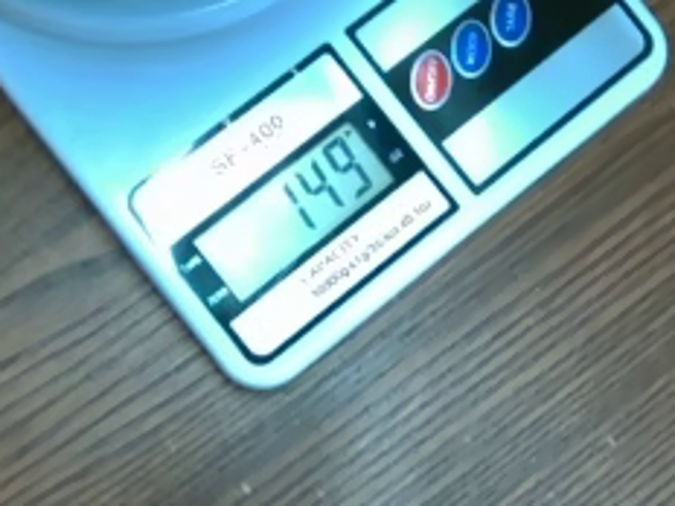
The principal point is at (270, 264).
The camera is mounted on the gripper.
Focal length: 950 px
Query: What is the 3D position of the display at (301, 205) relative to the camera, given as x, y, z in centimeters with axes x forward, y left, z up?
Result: 24.4, -0.8, 1.6
